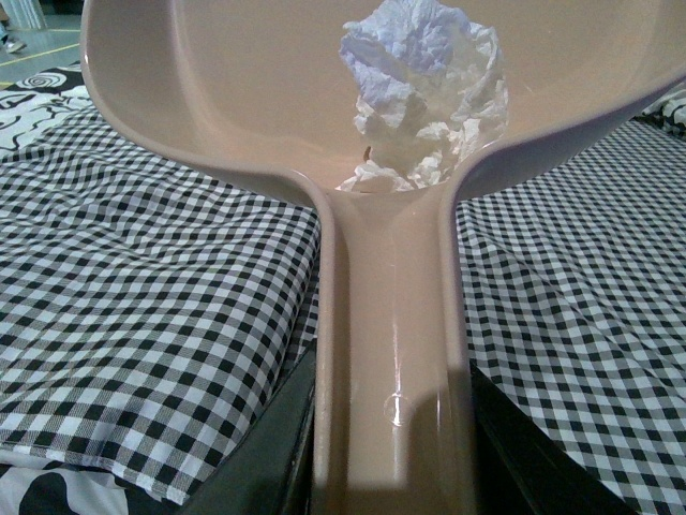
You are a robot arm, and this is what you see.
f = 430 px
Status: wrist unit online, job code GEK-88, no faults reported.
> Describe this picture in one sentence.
A glossy beige scoop with a crumpled piece of white tissue in it is held in front of black-and-white checked fabric.
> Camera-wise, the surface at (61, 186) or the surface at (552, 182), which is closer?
surface at (61, 186)
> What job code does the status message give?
The job code is GEK-88.
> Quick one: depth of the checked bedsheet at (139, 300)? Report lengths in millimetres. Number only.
365
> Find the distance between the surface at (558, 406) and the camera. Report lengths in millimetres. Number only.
384
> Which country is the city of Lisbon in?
Portugal
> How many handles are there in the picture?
Just one
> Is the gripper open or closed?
Closed on something
